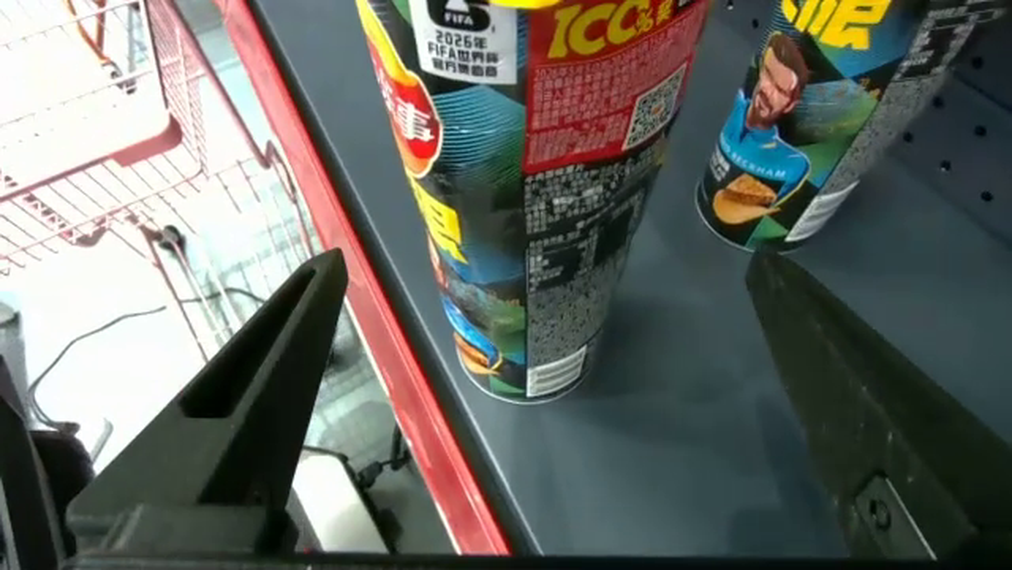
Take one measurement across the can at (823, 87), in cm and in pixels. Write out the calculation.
Physical size ≈ 6.7 cm
Edges: (765, 39), (889, 142)
Apparent size = √((889 - 765)² + (142 - 39)²) = 161 px
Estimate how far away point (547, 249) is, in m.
0.129
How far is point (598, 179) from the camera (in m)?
0.116
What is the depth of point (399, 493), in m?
1.067
